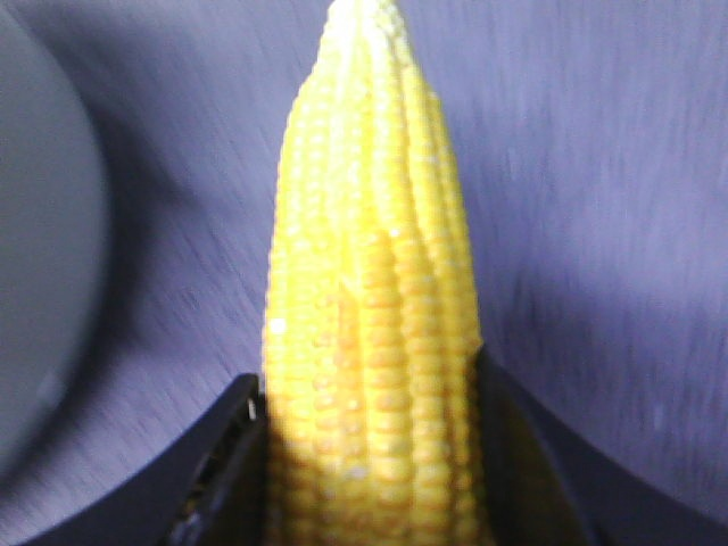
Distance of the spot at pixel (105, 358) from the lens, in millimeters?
249 mm
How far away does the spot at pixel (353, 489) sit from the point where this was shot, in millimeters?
83 mm
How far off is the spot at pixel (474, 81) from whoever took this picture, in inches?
10.1 in
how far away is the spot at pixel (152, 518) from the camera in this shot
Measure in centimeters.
6.6 cm
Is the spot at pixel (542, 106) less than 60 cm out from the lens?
yes
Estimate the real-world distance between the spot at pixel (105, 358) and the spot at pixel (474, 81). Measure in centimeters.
20.7 cm
